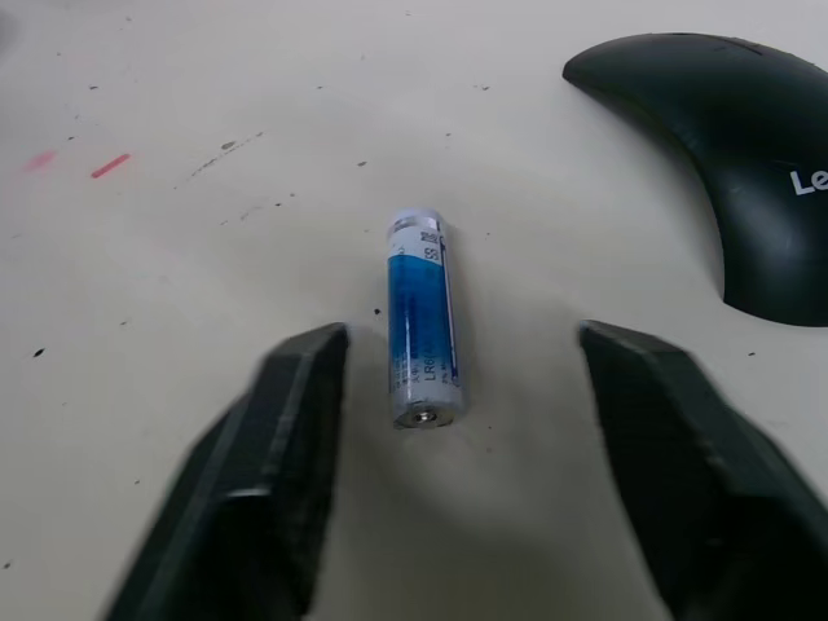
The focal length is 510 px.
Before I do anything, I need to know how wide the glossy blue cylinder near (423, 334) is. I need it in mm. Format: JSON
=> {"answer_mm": 13}
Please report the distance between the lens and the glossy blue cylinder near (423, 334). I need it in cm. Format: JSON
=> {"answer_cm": 9.9}
